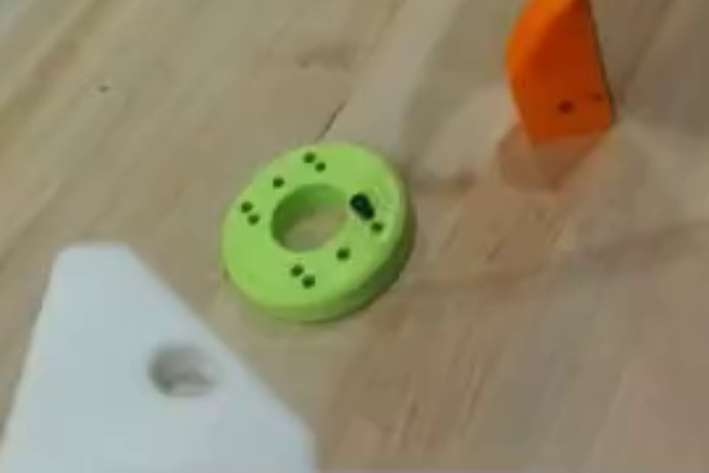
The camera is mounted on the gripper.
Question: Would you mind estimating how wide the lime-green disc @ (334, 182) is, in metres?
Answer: 0.088

